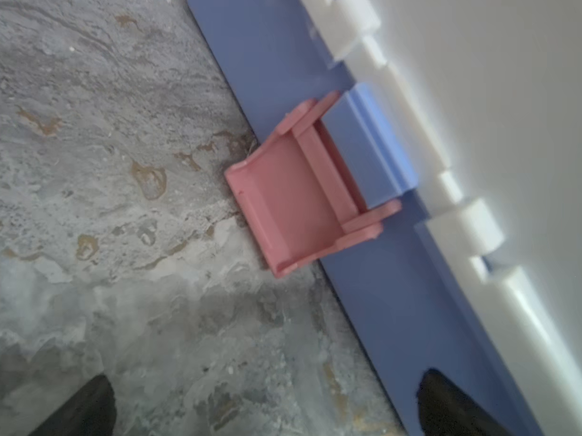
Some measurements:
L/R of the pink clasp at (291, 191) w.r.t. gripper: right
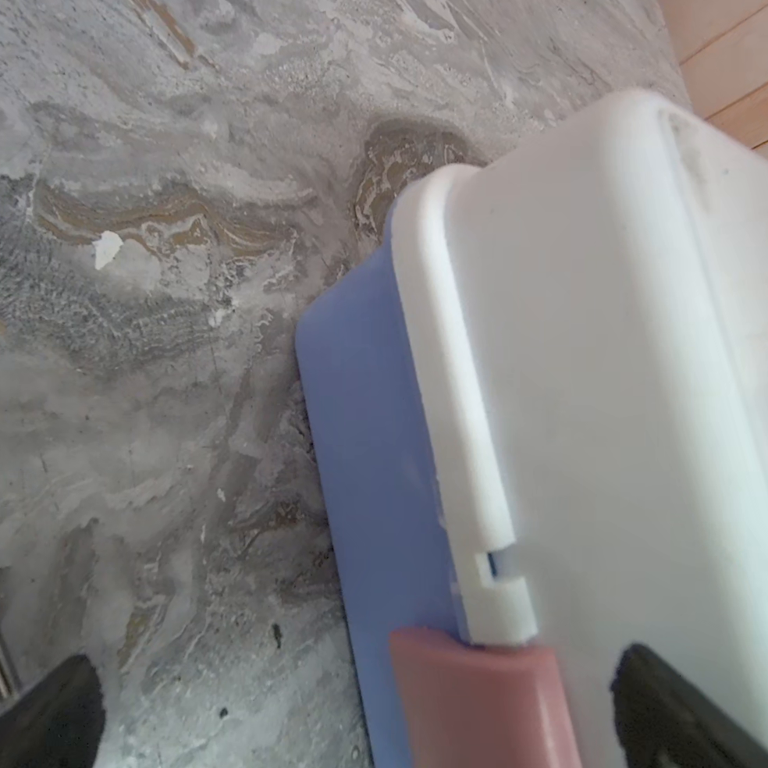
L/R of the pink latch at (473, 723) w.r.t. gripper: right
